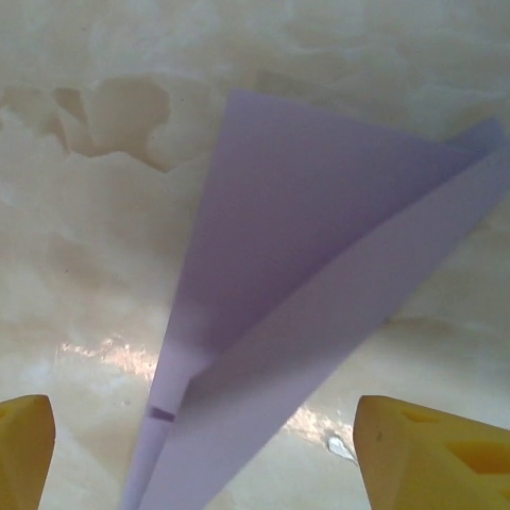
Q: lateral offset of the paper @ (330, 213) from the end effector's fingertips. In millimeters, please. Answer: Right: 37mm.
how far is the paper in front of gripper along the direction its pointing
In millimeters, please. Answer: 47mm.
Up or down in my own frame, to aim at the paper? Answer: Up.
